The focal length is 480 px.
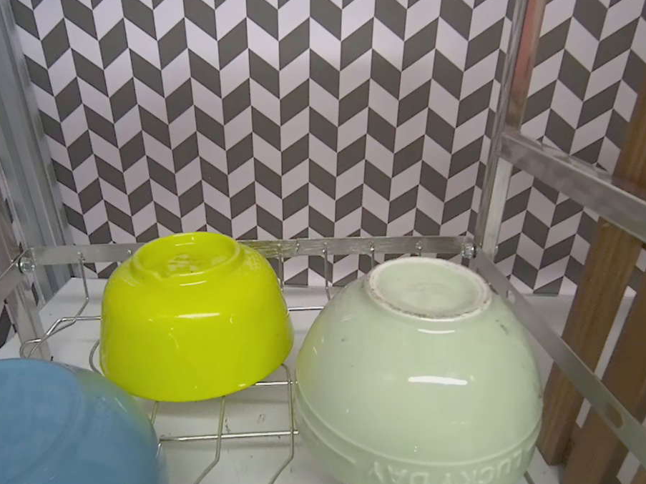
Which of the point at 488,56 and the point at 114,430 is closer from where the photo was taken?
the point at 114,430

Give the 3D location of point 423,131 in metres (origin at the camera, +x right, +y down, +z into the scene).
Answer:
(0.085, -0.084, 0.439)

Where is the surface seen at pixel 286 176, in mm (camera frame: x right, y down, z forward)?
(-34, -52, 451)

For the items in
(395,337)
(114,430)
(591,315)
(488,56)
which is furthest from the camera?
(488,56)

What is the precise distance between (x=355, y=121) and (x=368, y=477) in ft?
1.002

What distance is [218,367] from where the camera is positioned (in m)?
0.246

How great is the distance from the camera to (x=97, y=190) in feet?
1.481

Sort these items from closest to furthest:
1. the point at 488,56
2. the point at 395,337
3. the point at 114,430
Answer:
the point at 114,430 → the point at 395,337 → the point at 488,56

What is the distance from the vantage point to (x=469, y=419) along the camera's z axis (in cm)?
18.5

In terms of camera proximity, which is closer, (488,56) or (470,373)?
(470,373)

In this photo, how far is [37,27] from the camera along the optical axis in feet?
1.319

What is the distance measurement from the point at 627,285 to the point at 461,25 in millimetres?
245

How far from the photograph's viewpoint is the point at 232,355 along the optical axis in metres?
0.248

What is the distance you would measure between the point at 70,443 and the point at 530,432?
0.180 meters

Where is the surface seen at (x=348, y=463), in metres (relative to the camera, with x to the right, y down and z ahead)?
(0.011, 0.091, 0.199)

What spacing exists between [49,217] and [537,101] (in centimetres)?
44.1

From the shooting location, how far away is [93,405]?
0.575 feet

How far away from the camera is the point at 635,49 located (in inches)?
16.48

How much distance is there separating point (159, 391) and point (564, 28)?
1.269 feet

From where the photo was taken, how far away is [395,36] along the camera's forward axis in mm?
412

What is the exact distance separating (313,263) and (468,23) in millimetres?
223

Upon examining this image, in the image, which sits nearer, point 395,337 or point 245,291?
point 395,337

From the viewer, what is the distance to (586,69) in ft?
1.382
